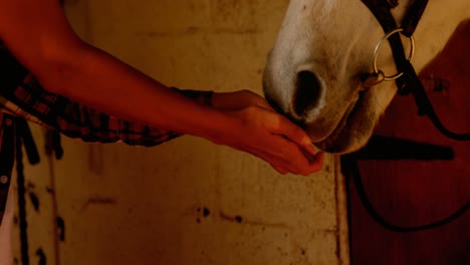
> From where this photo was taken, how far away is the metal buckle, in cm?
approx. 109.0 cm
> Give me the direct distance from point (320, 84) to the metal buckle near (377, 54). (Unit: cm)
approx. 9.7 cm
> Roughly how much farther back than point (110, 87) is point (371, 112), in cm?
approx. 14.6 cm
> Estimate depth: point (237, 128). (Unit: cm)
approx. 100.2 cm
